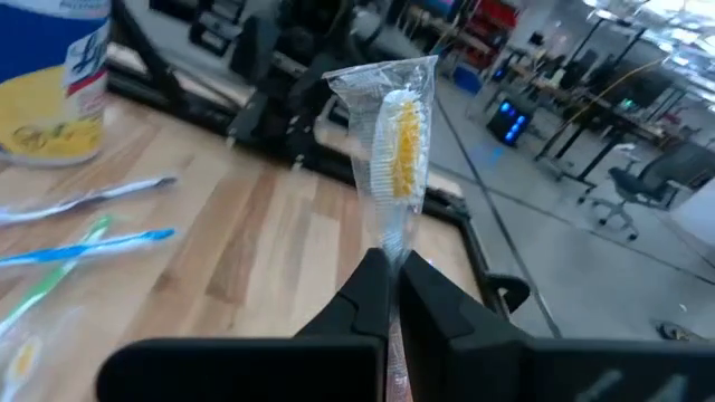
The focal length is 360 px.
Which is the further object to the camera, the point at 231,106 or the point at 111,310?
the point at 231,106

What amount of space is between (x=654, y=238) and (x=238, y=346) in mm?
5373

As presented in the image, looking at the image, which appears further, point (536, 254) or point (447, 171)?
point (447, 171)

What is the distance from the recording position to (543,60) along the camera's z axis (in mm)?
4829

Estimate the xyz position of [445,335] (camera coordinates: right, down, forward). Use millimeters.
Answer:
(15, 22, 60)

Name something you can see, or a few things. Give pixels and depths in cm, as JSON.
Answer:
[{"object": "wrapped toothbrush", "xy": [399, 156], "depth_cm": 9.1}]

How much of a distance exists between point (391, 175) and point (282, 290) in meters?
0.325

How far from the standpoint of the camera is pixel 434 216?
0.652 m

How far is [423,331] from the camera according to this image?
0.234ft

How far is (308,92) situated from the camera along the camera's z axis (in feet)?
1.076

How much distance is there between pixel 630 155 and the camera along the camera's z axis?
4365mm

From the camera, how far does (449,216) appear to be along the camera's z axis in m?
0.654

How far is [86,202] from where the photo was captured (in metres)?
0.362

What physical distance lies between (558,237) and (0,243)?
3.462 metres

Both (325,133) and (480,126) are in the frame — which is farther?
(480,126)

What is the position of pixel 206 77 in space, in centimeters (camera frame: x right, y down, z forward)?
(-29.2, -23.9, 69.3)

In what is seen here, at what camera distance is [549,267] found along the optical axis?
260.1 cm

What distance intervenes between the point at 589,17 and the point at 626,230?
267.5cm
